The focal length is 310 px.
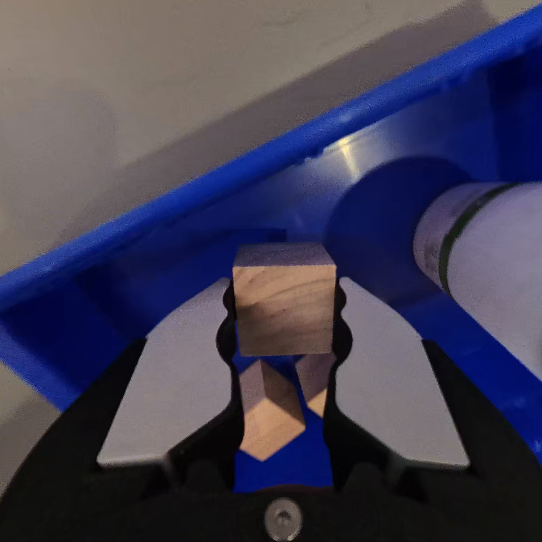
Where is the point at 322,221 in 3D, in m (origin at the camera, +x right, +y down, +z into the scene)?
(0.031, -0.027, 0.183)

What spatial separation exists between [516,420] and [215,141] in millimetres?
242

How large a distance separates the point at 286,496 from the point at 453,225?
0.152 meters

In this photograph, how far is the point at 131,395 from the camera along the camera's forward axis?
73 mm

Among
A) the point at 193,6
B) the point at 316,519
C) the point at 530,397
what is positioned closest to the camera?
the point at 316,519

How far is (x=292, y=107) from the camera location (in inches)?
6.43

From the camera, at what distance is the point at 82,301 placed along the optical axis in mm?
178

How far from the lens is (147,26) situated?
0.482 feet

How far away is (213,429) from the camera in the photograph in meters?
0.065

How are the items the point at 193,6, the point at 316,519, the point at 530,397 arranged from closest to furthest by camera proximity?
the point at 316,519 → the point at 193,6 → the point at 530,397

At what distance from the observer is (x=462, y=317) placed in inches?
8.58

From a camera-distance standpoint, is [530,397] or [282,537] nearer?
[282,537]

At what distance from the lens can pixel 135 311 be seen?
0.189 m

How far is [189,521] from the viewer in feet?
0.149

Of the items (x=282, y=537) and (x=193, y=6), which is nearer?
(x=282, y=537)

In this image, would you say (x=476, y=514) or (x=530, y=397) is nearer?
(x=476, y=514)

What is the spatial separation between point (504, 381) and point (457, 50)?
0.718ft

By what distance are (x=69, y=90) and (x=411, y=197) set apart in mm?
178

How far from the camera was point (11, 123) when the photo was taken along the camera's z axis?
15.3 cm

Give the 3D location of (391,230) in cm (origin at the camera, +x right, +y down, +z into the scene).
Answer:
(7.4, -2.3, 18.9)

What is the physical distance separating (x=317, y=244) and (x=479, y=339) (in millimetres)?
173

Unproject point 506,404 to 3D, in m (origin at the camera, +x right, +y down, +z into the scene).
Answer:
(0.156, 0.089, 0.188)

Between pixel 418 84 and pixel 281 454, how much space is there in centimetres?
23.7
